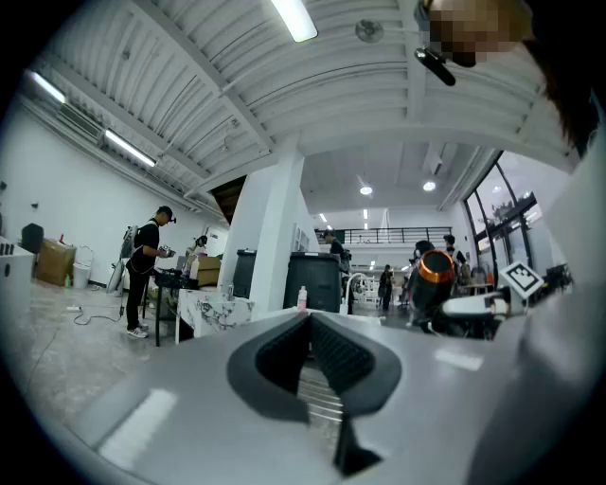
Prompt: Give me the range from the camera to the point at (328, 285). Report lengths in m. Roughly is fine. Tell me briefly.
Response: The point at (328, 285) is at a depth of 1.31 metres.

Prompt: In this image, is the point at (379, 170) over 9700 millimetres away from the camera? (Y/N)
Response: N

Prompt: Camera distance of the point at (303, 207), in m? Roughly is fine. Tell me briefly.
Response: From the viewpoint of this photo, the point at (303, 207) is 3.76 metres away.

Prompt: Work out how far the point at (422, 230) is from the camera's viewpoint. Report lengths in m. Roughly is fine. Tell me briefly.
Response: Seen from the camera, the point at (422, 230) lies at a depth of 5.47 metres.

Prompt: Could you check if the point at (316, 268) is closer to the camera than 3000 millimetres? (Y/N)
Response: Y

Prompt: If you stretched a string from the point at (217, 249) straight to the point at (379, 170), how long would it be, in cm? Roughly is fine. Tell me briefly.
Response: A string stretched from the point at (217, 249) to the point at (379, 170) would measure 674 centimetres.

